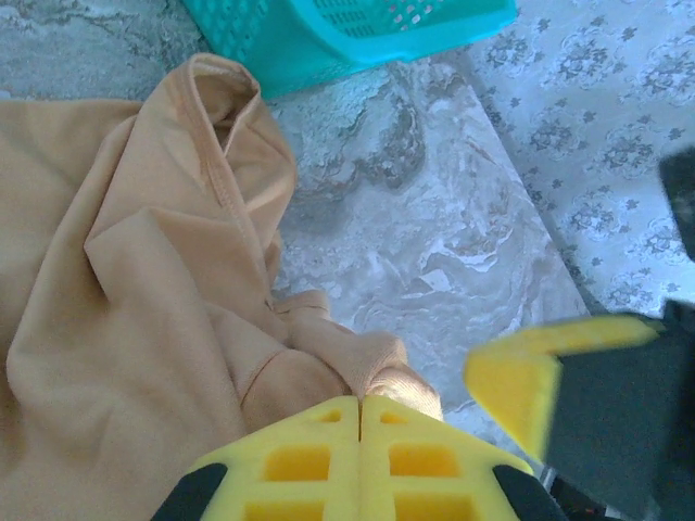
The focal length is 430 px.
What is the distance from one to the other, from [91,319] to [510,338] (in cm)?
16.8

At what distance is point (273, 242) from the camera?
0.25 m

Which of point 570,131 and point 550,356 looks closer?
point 550,356

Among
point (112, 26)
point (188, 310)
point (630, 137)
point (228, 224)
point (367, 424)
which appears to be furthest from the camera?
point (630, 137)

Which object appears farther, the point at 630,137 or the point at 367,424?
the point at 630,137

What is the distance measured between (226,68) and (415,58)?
10.8 cm

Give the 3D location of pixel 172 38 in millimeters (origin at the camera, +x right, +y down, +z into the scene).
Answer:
(-111, -137, 259)

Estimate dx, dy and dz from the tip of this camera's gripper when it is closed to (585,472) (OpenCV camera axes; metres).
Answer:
(0.070, 0.030, 0.037)

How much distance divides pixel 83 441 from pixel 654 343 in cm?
19.3

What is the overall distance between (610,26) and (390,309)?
1.266ft

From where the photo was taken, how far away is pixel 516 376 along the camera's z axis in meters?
0.14

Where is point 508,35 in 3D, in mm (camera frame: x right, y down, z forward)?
(183, -265, 494)

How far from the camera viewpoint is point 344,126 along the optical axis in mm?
335

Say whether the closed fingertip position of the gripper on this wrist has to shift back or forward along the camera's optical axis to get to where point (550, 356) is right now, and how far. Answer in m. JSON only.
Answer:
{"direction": "forward", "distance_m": 0.042}

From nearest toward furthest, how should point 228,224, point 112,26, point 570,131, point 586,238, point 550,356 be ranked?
1. point 550,356
2. point 228,224
3. point 112,26
4. point 570,131
5. point 586,238

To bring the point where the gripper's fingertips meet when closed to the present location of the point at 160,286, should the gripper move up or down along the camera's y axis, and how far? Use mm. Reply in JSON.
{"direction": "up", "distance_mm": 25}

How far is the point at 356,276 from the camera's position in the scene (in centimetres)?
30.3

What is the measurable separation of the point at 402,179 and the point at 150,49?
8.08 inches

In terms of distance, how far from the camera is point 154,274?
0.17 meters

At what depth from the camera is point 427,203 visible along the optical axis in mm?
376

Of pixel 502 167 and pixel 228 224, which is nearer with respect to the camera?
pixel 228 224

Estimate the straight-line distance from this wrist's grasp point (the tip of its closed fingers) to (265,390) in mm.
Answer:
69

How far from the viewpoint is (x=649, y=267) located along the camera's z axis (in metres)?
0.51

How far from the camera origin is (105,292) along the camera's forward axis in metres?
0.17

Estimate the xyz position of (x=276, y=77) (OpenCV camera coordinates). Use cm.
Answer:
(-4.6, -11.0, 25.4)

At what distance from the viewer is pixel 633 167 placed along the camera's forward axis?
1.563ft

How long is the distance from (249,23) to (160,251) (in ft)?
0.44
